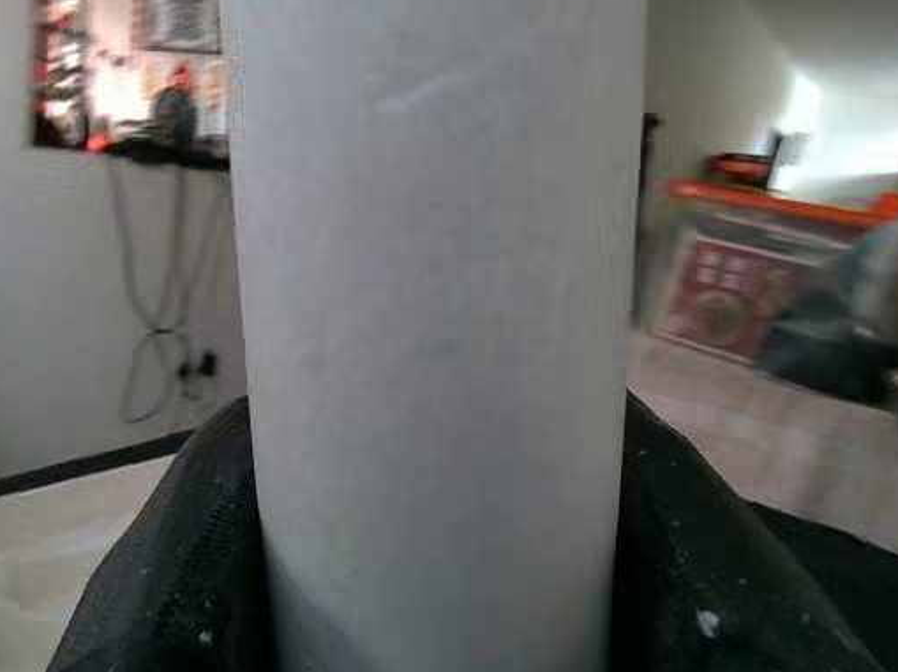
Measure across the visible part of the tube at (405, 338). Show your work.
True span ≈ 3.4 cm
Edge pixels: (246, 338), (625, 338)
Span in pixels = 625 − 246 = 379 px
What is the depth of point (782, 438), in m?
0.990
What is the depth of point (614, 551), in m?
0.067
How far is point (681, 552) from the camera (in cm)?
6.1
